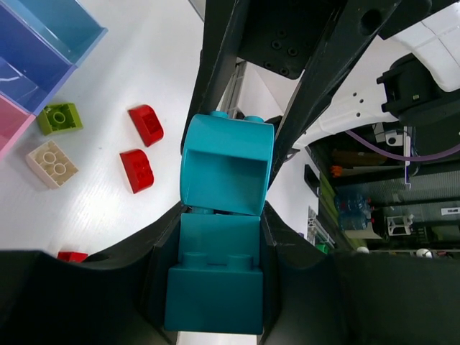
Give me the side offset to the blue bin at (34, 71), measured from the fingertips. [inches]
left by 8.4 in
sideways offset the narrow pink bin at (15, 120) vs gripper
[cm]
left by 19.6 cm
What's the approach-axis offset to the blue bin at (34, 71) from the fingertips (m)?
0.203 m
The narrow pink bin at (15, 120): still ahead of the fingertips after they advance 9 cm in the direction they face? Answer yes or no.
yes
